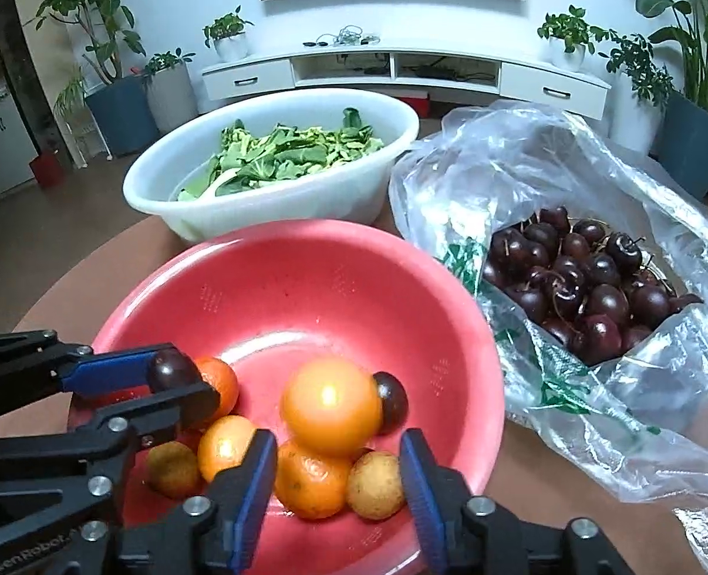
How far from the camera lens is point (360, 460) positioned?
123mm

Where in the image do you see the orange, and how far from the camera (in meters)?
[331, 405], 0.115 meters

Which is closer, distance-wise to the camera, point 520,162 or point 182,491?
point 182,491

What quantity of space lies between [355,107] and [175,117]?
194.3cm

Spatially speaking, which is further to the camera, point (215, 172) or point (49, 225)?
point (49, 225)

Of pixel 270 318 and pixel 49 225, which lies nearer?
pixel 270 318

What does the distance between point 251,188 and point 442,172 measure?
12.4cm

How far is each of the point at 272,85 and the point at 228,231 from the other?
1.725 m

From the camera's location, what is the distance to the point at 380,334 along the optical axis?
0.591ft

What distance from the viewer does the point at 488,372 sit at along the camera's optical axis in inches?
4.82

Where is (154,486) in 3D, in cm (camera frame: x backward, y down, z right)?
(-11.9, 8.2, -8.5)

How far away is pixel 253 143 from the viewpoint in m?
0.291

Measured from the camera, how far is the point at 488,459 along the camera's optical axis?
0.330ft

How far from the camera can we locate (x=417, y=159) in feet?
0.640

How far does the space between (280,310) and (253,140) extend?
0.589ft

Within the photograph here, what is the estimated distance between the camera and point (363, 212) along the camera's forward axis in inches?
8.67

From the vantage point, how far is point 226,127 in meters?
0.313

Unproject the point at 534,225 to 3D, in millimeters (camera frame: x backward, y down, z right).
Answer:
(-233, -48, 128)
